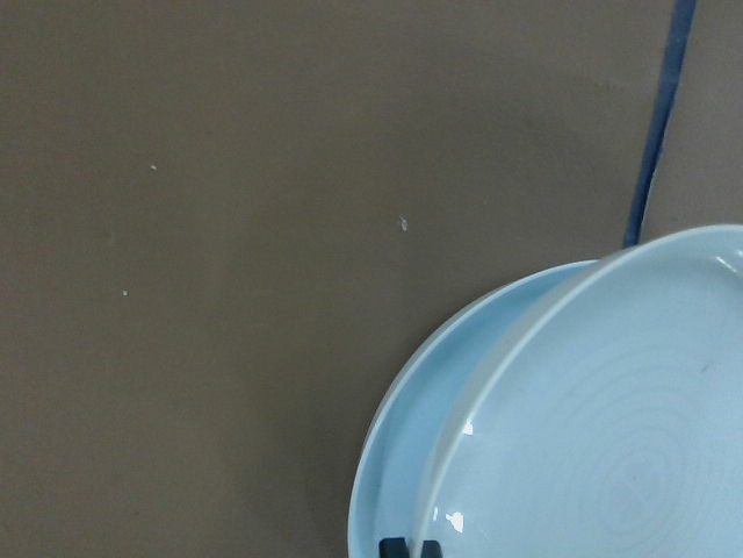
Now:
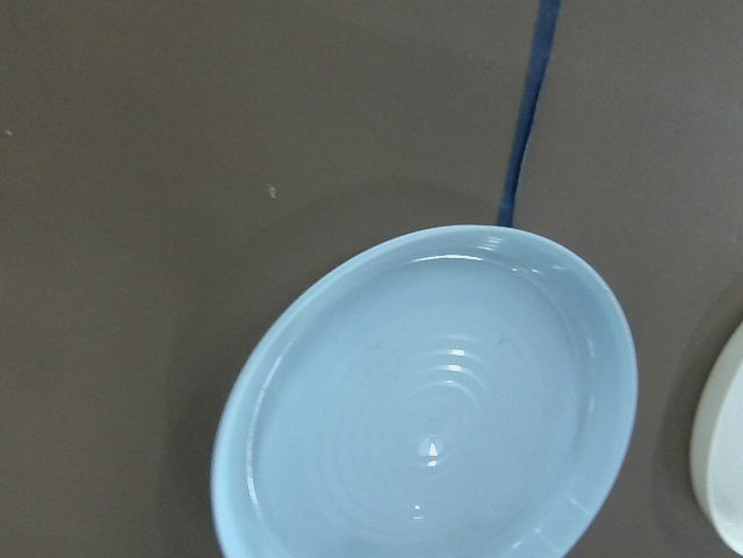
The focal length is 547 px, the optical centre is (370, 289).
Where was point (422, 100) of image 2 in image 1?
[552, 129]
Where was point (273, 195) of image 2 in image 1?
[404, 228]
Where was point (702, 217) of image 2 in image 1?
out of view
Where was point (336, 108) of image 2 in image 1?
[468, 139]
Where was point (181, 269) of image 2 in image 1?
[312, 305]
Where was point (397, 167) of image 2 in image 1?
[526, 199]
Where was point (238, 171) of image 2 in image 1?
[371, 204]
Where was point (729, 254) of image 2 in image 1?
out of view
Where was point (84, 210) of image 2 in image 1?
[221, 246]
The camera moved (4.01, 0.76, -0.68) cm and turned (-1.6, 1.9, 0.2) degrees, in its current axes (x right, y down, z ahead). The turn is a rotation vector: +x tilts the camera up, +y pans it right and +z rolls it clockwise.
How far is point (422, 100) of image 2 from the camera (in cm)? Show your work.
Match in image 1: (552, 129)
Lens distortion: small
With the camera's turn undone = (552, 129) rotated by (1.6, -1.9, -0.2) degrees = (533, 113)
Parallax in x = 533 − 422 = 111 px
Pixels from centre = 533 − 370 = 163 px
Depth = (focal length × move right − pixels from centre × move ahead) / parallax = (547 × 4.01 − 163 × (-0.68)) / 111 = (2193.47 − (-110.84)) / 111 = 2304.31 / 111 = 20.8 cm
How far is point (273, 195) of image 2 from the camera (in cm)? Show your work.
Match in image 1: (404, 228)
Lens distortion: small
With the camera's turn undone = (404, 228) rotated by (1.6, -1.9, -0.2) degrees = (386, 212)
Parallax in x = 386 − 273 = 113 px
Pixels from centre = 386 − 370 = 16 px
Depth = (focal length × move right − pixels from centre × move ahead) / parallax = (547 × 4.01 − 16 × (-0.68)) / 113 = (2193.47 − (-10.88)) / 113 = 2204.35 / 113 = 19.5 cm
